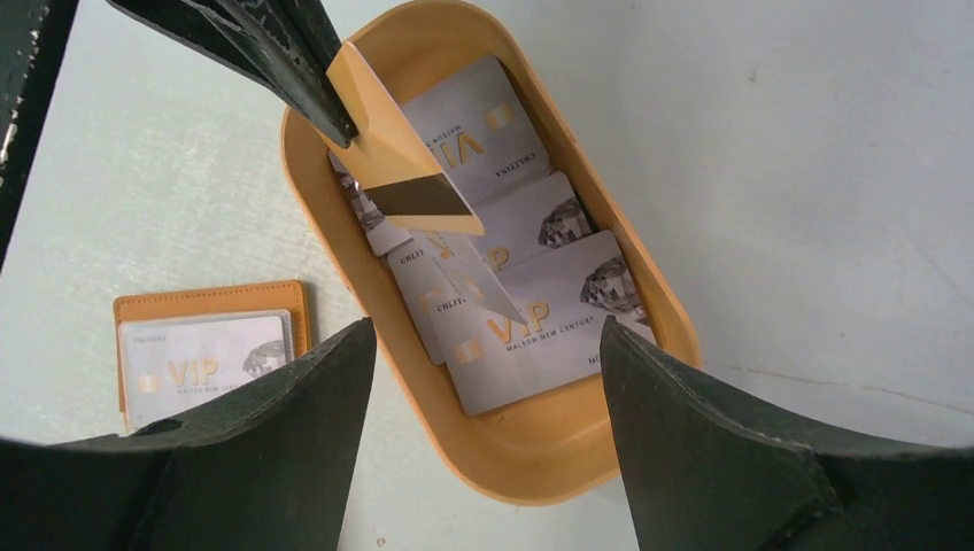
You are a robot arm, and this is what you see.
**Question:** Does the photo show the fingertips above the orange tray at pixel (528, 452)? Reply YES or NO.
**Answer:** YES.

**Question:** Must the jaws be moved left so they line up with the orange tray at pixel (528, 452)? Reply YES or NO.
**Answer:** NO.

